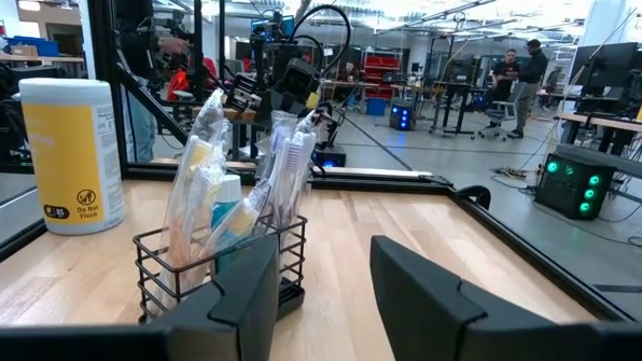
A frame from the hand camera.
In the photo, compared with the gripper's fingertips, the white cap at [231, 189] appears higher.
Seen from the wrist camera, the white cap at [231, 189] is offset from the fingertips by 6.4 cm to the left.
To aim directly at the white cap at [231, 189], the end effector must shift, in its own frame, down.
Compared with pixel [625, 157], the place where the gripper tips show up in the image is lower.
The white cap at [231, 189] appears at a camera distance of 28.9 cm.
